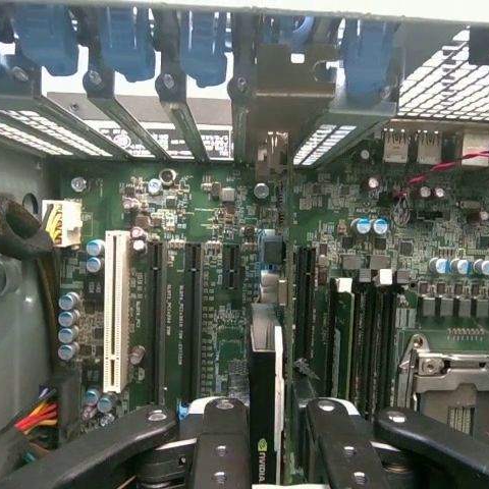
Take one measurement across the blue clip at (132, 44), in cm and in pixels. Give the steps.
Physical size ≈ 1.2 cm
Edges: (102, 44), (151, 44)
Apparent size = 151 - 102 = 49 px
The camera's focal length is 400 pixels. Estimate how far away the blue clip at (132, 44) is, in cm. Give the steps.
Depth = focal length × physical size / apparent size = 400 × 1.2 / 49 = 9.8 cm
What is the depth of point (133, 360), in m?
0.215
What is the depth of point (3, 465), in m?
0.164
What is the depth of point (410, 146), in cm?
21.0
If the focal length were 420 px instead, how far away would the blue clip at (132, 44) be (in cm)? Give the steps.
Depth = focal length × physical size / apparent size = 420 × 1.2 / 49 = 10.3 cm
